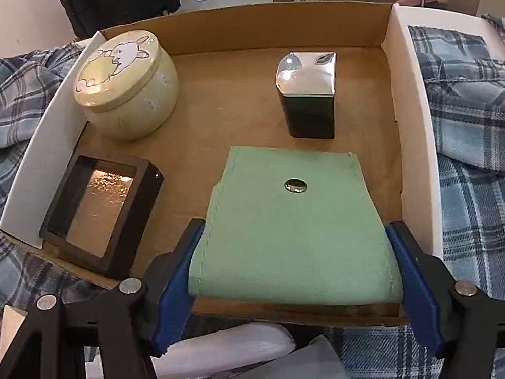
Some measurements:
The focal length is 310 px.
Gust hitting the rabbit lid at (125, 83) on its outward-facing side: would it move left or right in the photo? right
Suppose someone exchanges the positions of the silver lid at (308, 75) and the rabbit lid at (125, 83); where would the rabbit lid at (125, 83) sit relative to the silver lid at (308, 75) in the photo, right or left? right
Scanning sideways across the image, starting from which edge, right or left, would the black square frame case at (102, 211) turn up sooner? left
